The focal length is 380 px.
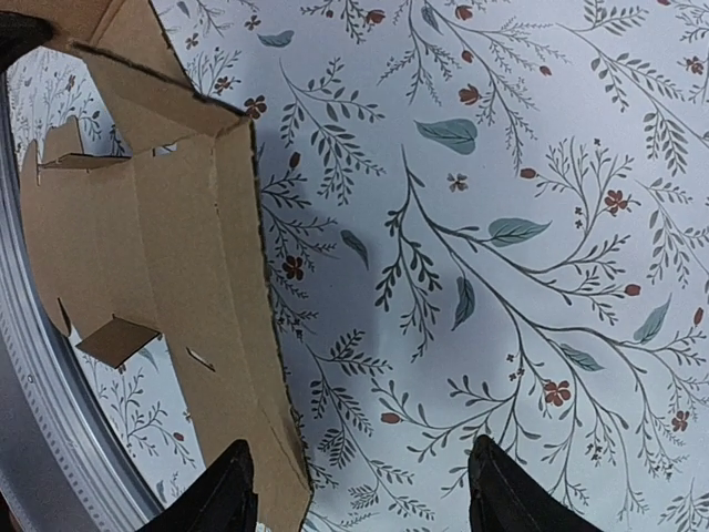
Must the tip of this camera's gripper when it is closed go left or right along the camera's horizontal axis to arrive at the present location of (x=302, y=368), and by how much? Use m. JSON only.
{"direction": "left", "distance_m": 0.033}

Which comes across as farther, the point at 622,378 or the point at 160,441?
the point at 160,441

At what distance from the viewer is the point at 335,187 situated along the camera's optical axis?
0.21m

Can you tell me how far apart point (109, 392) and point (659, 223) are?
0.42 meters

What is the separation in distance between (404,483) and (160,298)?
0.599 ft

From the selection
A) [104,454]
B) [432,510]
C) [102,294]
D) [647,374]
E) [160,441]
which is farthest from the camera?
[104,454]

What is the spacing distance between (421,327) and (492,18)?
0.18 metres

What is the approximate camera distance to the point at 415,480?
0.654 ft

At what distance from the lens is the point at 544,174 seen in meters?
0.18

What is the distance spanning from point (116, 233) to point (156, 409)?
0.14 meters

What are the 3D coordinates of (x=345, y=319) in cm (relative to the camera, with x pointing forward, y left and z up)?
(20.8, 0.6, -3.1)

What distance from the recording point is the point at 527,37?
0.17 meters

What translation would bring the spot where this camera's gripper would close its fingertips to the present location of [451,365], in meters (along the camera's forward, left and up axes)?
(0.099, -0.049, -0.001)

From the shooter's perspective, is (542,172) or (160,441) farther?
(160,441)

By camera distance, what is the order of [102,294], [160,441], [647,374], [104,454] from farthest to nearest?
[104,454], [160,441], [102,294], [647,374]

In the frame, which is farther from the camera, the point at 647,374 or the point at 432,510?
the point at 432,510

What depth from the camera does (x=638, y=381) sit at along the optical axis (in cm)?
16.3

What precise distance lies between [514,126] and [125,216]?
22.7 cm

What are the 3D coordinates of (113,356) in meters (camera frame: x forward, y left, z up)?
(0.195, 0.149, -0.057)

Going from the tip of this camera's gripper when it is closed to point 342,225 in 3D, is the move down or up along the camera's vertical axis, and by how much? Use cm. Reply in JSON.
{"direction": "up", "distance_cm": 7.4}

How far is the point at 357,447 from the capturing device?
209 millimetres

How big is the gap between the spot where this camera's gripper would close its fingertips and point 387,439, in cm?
12.2

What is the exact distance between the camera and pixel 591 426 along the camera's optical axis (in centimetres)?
17.1

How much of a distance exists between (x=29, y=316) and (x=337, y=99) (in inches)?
15.76

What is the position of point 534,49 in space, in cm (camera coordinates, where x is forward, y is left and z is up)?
(17.2, -10.0, 12.0)

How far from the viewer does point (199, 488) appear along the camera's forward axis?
0.217 ft

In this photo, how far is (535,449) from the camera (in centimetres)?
18.0
